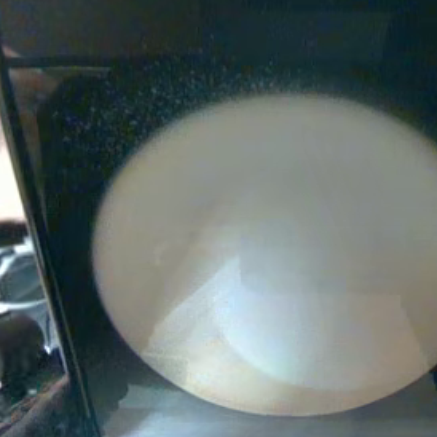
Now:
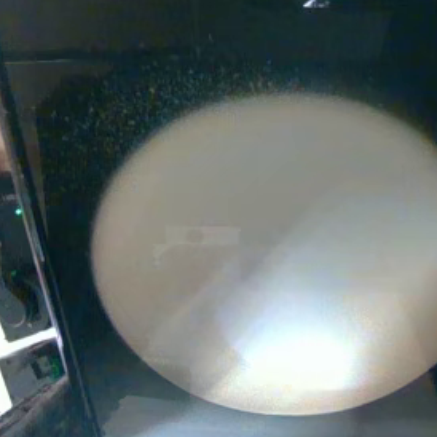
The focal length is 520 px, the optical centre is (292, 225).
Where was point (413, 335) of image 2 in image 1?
moved
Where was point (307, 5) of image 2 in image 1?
moved
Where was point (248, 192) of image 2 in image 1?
moved
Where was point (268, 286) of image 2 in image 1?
moved
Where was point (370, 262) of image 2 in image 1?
moved
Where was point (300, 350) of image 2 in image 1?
moved
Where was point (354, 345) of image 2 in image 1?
moved
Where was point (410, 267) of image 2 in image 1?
moved
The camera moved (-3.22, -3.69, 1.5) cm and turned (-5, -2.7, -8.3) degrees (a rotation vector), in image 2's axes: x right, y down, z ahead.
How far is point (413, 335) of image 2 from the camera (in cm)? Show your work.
In image 1: it moved, so can't triangulate
Estimated depth ≈ 7.8 cm
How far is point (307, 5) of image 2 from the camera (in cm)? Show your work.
In image 1: it moved, so can't triangulate
Estimated depth ≈ 5.7 cm
